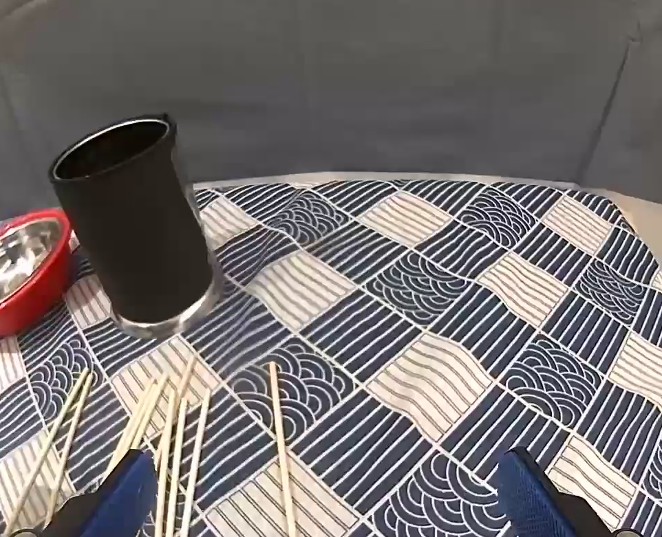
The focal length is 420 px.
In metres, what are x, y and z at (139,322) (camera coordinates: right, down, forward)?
(-0.173, 0.044, 0.353)

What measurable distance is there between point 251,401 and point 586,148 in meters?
0.490

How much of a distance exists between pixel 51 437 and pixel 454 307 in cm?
36.4

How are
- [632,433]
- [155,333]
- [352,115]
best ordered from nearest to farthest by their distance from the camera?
[632,433]
[155,333]
[352,115]

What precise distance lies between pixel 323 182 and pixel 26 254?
1.249 ft

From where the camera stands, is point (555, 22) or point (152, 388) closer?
point (152, 388)

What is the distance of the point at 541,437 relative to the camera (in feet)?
0.861

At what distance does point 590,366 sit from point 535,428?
0.088m

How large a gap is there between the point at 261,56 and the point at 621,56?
41.0 cm

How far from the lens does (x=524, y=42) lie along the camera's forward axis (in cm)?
38.0

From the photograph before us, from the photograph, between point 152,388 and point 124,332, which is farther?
point 124,332

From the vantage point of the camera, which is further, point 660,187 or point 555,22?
point 660,187

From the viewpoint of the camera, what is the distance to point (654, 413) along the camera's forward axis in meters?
0.262

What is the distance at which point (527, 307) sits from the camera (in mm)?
358

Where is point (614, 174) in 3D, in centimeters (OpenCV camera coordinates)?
(37.8, -14.2, 47.0)

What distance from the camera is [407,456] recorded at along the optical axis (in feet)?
0.860

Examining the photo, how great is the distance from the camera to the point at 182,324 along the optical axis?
0.357 meters

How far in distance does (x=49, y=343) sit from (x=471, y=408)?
1.296 ft

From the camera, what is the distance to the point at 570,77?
39.7cm

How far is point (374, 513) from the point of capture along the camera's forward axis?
0.232 meters

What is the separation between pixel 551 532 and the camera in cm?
7.0

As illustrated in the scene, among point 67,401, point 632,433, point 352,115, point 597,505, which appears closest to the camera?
point 597,505

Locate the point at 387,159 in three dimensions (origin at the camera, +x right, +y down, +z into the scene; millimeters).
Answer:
(69, -135, 503)
